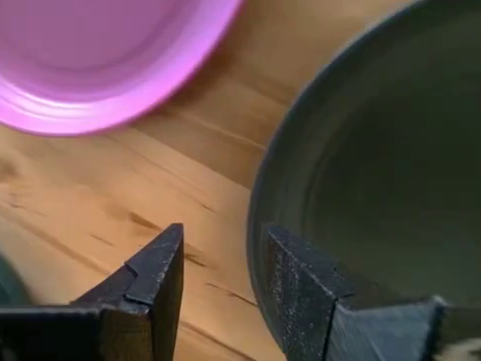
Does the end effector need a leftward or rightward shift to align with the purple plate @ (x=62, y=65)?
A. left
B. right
A. left
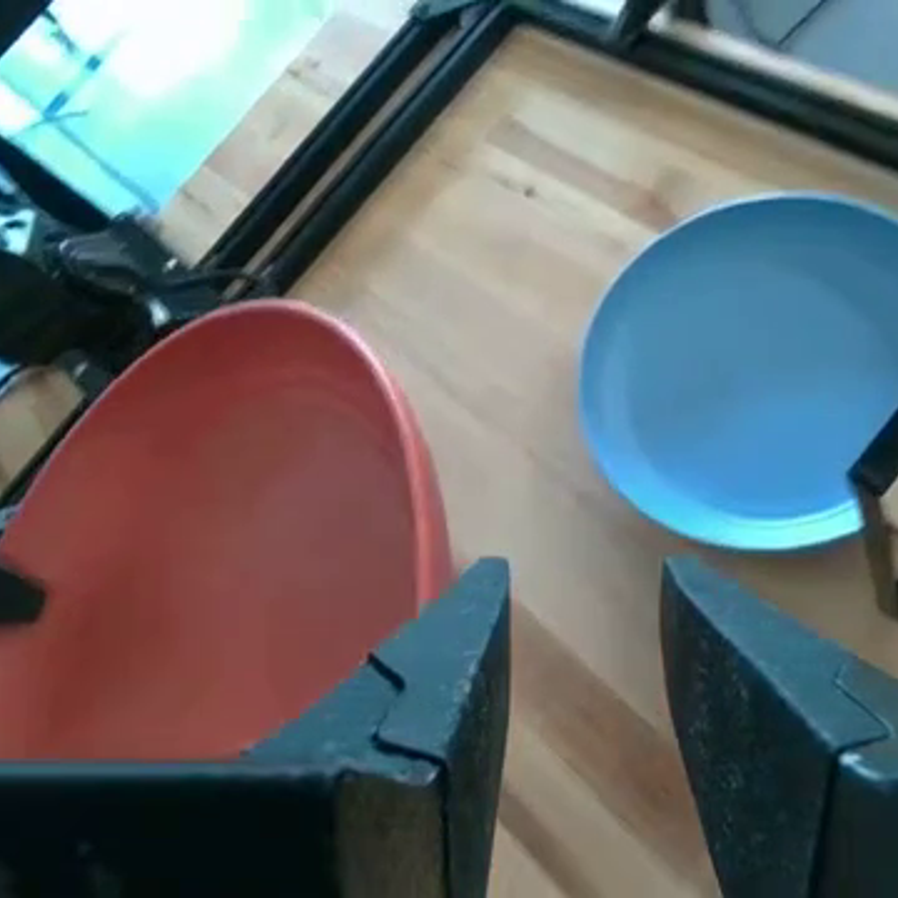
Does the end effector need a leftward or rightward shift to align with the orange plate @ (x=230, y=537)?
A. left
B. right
A. left
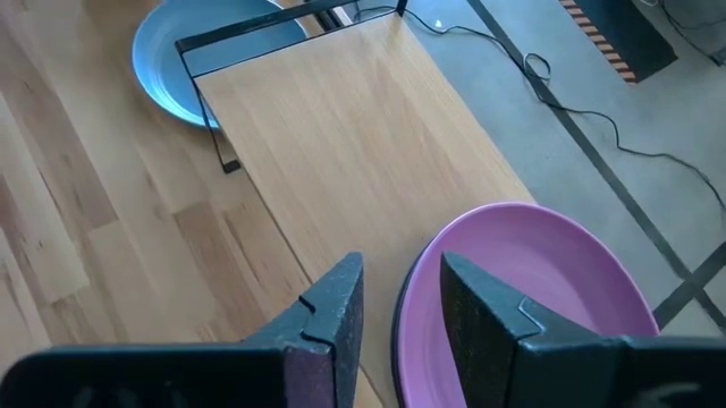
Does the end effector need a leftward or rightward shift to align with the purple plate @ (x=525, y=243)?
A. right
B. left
A. right
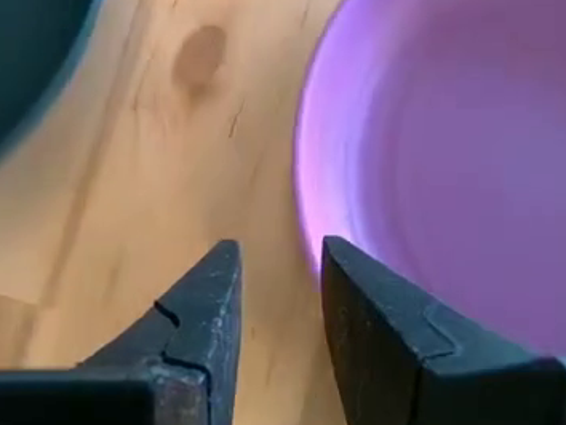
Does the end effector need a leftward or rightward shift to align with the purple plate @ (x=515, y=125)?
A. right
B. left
A. right
